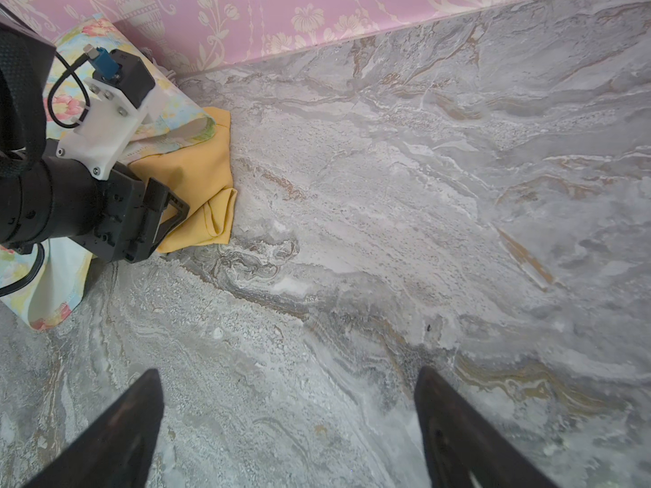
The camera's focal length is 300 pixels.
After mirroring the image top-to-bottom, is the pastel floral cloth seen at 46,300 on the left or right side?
left
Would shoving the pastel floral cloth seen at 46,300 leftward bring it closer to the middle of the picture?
no
